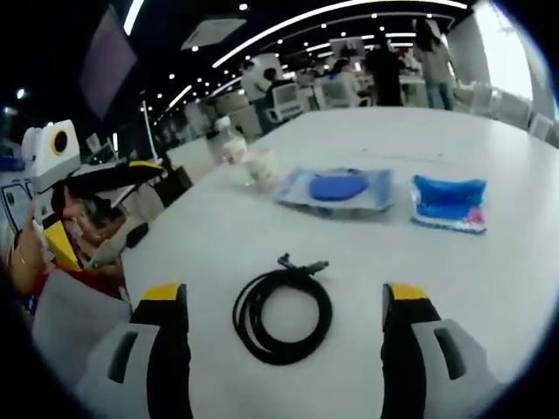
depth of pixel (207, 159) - 1.960 m
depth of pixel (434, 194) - 0.199 m
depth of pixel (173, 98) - 3.875 m
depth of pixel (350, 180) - 0.308 m
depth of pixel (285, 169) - 0.456 m
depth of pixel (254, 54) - 3.823 m
